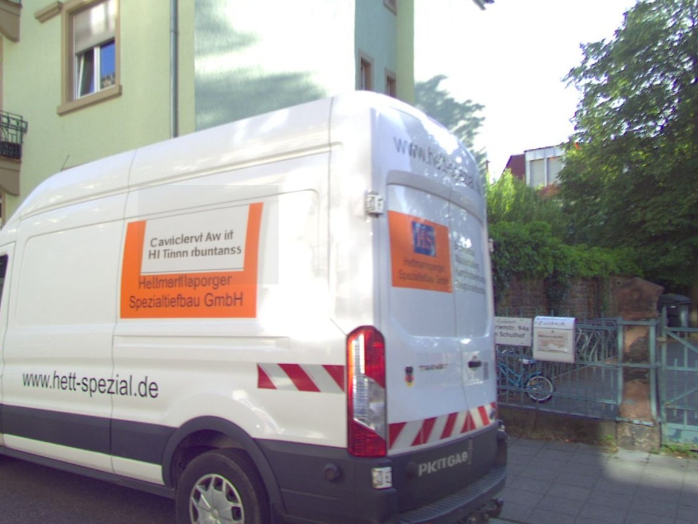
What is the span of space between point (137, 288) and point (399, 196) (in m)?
1.83

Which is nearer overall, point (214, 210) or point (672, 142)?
point (214, 210)

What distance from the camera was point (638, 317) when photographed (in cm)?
629

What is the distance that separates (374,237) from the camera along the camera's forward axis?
307 cm

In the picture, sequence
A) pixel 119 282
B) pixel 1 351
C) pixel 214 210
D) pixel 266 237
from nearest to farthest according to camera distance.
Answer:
1. pixel 266 237
2. pixel 214 210
3. pixel 119 282
4. pixel 1 351

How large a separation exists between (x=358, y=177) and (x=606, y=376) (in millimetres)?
4477

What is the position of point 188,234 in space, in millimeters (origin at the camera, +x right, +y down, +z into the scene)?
(-994, -167, 3648)

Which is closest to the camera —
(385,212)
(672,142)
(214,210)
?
(385,212)

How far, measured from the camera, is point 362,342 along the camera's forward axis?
9.84 ft

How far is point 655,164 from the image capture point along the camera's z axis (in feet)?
70.5

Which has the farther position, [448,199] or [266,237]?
[448,199]

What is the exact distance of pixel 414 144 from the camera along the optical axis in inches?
137

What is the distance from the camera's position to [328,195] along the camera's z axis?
3.22m

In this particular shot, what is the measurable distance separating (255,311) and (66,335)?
177 centimetres

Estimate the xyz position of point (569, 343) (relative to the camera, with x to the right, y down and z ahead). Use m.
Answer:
(2.24, 0.82, 6.57)

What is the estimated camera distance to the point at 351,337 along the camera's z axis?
3003 mm

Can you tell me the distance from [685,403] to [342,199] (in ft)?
15.4

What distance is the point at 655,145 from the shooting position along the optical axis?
2524 cm

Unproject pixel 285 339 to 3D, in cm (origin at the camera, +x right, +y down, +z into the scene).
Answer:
(-34, 40, 319)

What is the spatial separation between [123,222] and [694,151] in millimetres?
22100

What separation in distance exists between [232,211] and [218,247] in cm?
22

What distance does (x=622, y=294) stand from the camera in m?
6.33

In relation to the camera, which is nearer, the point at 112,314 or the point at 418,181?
the point at 418,181
